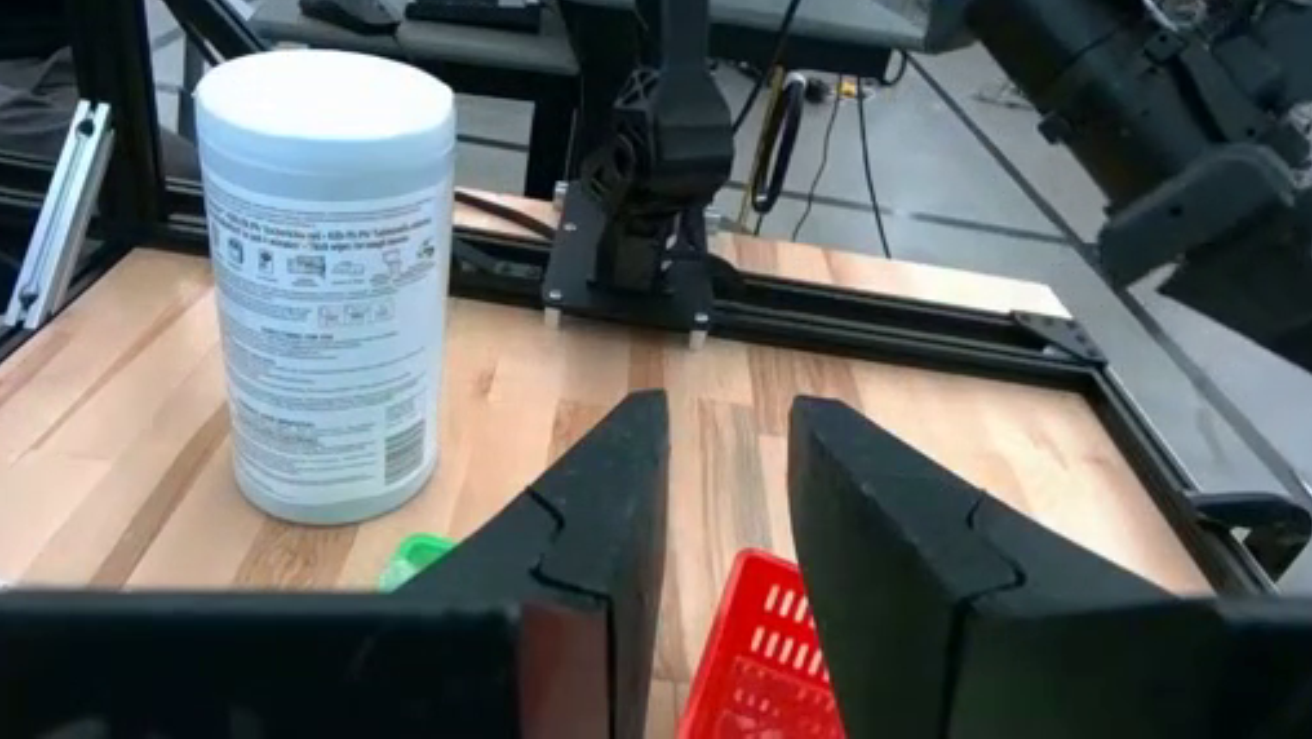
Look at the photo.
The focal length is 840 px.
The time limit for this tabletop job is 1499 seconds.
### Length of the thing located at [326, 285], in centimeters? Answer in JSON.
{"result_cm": 23.0}

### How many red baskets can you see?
There is one red basket.

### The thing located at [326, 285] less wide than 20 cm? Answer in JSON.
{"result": true}

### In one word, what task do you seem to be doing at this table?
Grasping

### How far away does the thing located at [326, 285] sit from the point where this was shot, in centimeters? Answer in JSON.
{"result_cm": 35.5}

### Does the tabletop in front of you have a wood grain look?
Yes, the tabletop has a wood grain look.

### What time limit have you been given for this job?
The time limit is 1499 seconds.

